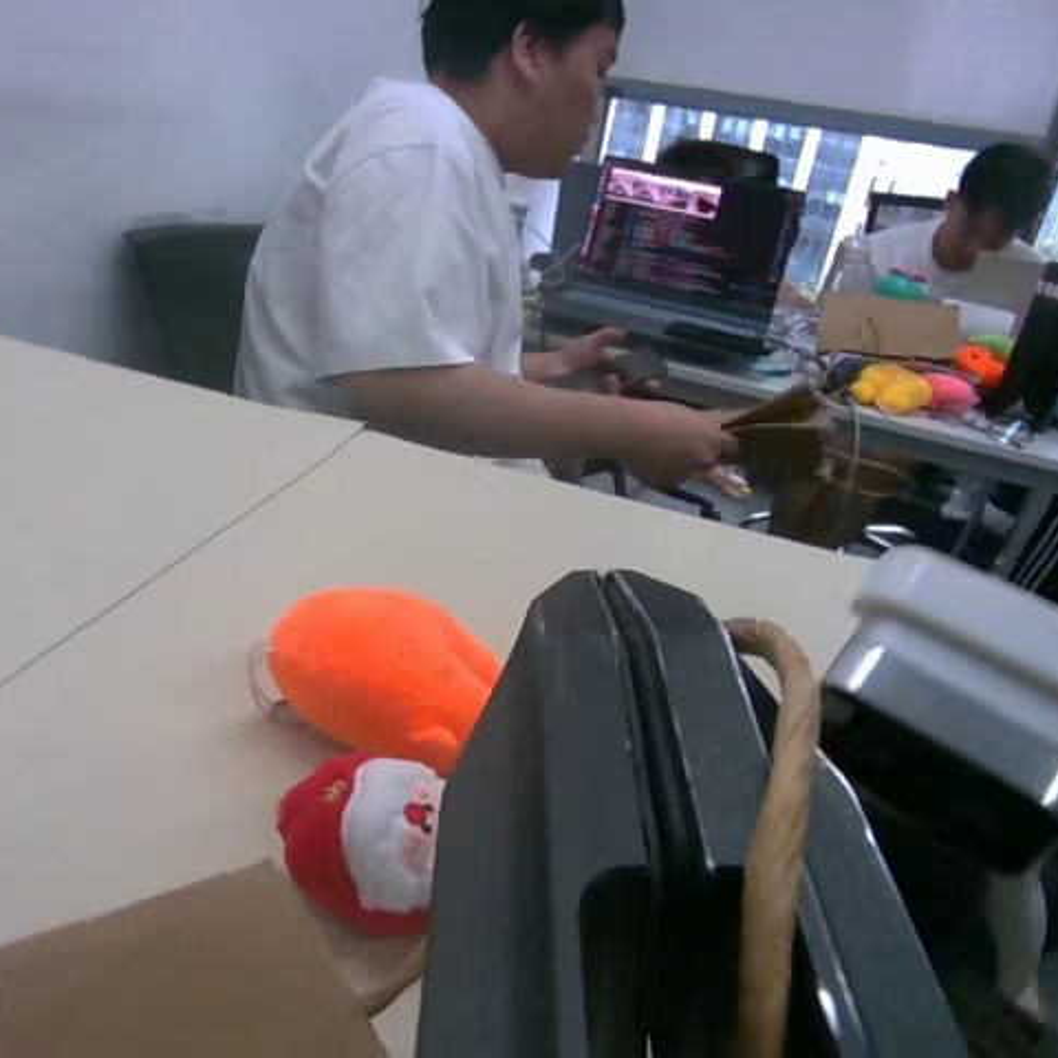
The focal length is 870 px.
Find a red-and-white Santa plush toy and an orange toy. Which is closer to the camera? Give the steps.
Red-and-white Santa plush toy: at (360, 825), depth ≈ 26.4 cm
Orange toy: at (373, 666), depth ≈ 33.5 cm
Depths: 26.4 < 33.5
Closer: red-and-white Santa plush toy
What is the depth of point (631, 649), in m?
0.072
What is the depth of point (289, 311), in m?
0.901
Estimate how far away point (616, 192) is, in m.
1.220
